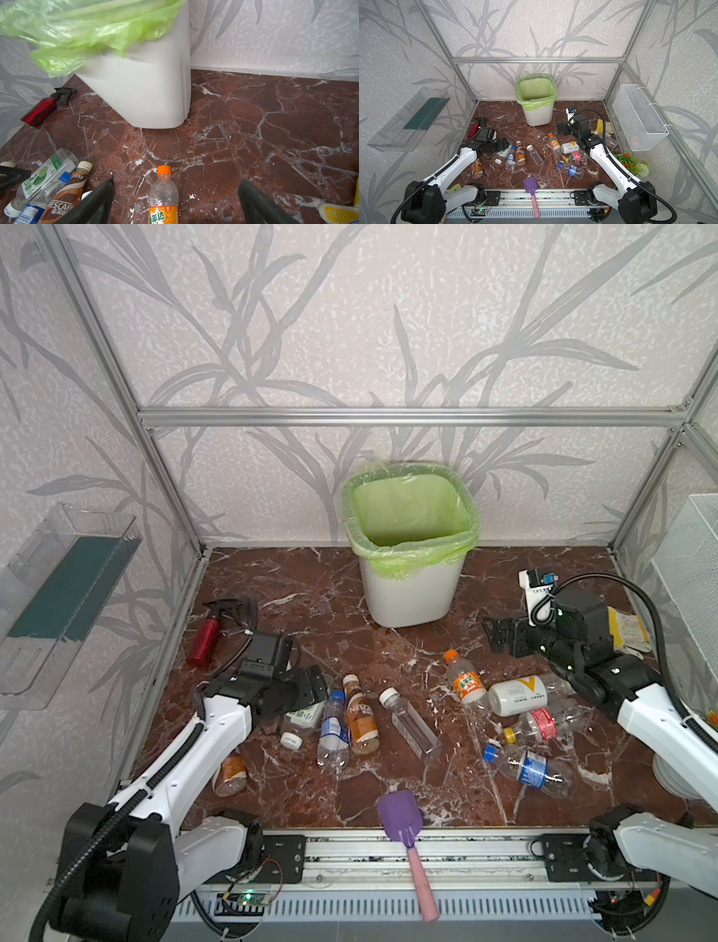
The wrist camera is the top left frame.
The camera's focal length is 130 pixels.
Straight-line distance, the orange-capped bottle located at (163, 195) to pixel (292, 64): 0.533 m.
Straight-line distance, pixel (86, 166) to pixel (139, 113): 0.202 m.
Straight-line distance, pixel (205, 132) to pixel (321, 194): 0.244 m.
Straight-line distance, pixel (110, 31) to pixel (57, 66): 0.099 m.
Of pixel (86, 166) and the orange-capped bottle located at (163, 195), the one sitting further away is pixel (86, 166).
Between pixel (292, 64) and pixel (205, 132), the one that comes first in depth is pixel (205, 132).
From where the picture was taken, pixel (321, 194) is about 0.243 m away.
